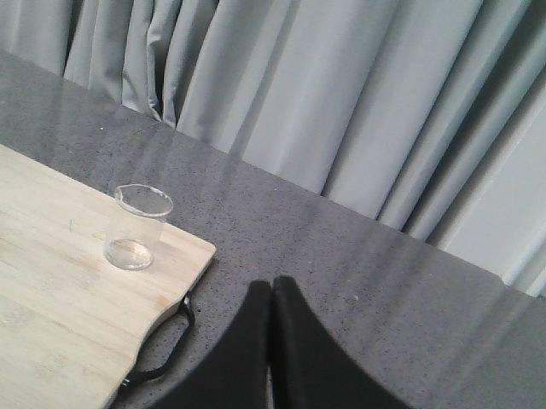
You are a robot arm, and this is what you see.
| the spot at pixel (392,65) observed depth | 67.9 cm |
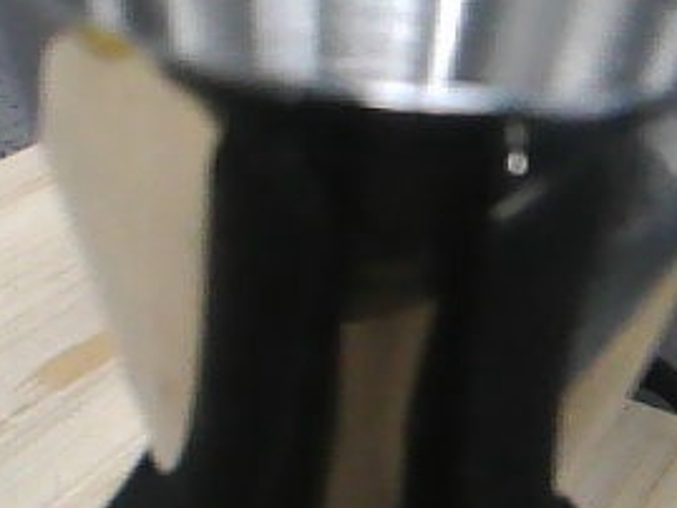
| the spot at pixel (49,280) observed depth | 28.0 cm |
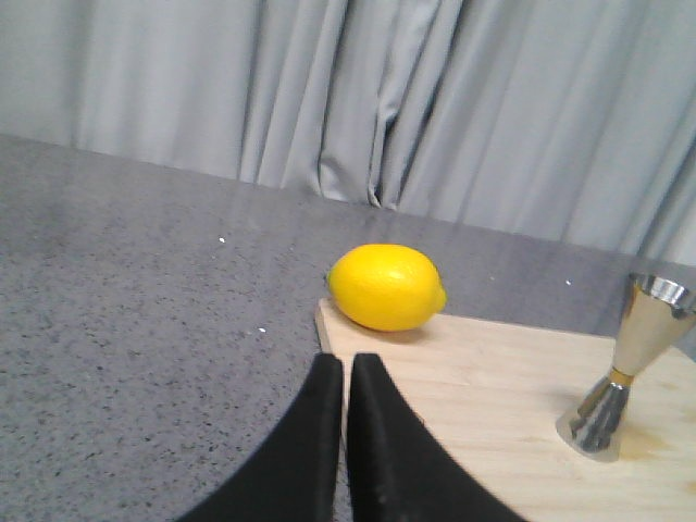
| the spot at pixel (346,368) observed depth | 32.4 cm |
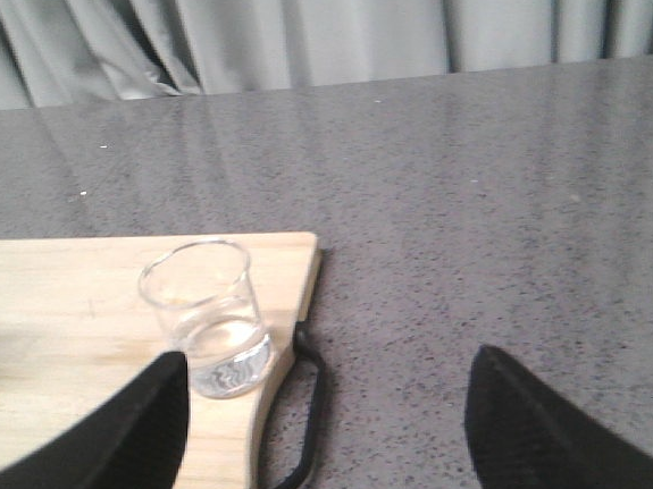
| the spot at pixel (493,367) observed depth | 10.3 cm |
